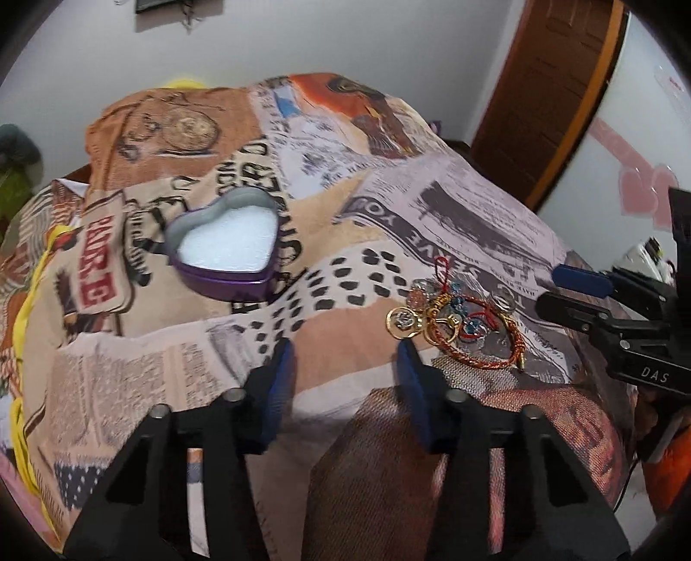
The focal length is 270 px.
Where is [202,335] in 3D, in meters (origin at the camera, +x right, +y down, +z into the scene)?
(-0.102, 0.041, 0.165)

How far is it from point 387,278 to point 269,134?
282 millimetres

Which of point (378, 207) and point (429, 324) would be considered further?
point (378, 207)

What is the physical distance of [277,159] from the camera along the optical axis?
1.000ft

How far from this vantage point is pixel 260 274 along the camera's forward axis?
0.170m

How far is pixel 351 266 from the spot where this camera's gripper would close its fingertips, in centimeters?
5.8

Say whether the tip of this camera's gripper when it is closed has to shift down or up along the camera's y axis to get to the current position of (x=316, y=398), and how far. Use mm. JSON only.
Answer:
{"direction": "down", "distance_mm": 21}

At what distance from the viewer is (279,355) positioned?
0.353 feet

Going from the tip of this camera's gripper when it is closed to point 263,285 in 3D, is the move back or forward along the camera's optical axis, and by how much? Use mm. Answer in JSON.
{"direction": "forward", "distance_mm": 51}

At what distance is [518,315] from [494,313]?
0.90 inches

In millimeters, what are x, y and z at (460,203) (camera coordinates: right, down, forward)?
(131, -85, 277)

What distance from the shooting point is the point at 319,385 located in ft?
0.390

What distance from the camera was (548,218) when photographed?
95.8 cm

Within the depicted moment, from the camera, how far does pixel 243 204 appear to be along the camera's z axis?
0.214 metres

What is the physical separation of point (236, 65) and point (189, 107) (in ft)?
2.638

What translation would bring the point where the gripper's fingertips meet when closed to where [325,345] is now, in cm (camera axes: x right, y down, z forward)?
(-1.1, 0.0, 0.5)

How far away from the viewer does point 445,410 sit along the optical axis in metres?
0.075

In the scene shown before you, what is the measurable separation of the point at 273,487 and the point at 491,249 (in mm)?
254

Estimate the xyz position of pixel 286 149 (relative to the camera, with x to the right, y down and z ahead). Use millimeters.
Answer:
(-80, -174, 325)

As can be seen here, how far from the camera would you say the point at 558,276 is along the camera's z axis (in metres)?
0.165

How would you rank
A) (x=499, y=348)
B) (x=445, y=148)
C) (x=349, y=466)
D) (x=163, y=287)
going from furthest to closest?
1. (x=445, y=148)
2. (x=163, y=287)
3. (x=499, y=348)
4. (x=349, y=466)

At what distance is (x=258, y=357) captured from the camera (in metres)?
0.160

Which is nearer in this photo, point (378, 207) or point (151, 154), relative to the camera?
point (378, 207)

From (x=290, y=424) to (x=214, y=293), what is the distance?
4.63 inches

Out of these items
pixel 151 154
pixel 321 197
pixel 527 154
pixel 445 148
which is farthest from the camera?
pixel 527 154

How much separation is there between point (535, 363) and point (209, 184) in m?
0.325
